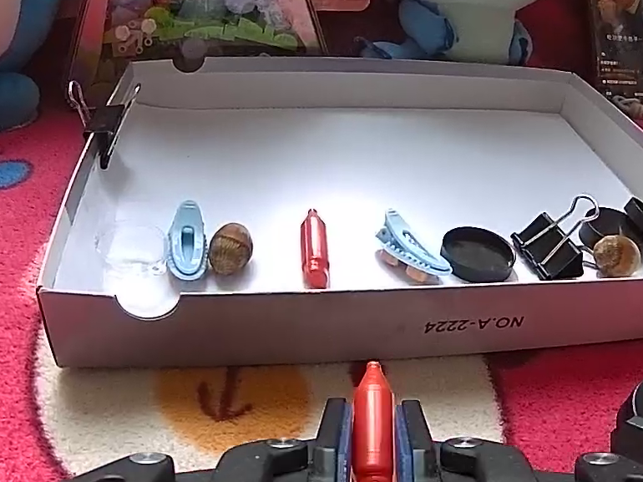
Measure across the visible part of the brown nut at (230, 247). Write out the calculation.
Real size ~ 2.1 cm
Edges: (230, 223), (230, 276)
Size in the image = 276 - 223 = 53 px
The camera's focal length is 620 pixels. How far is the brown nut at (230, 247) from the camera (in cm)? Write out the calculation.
Distance = focal length * real size / size in the image = 620 * 2.1 / 53 = 24.6 cm
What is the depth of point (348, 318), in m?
0.202
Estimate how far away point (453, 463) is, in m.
0.107
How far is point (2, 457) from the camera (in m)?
0.164
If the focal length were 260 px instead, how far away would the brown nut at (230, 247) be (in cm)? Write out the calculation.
Distance = focal length * real size / size in the image = 260 * 2.1 / 53 = 10.3 cm
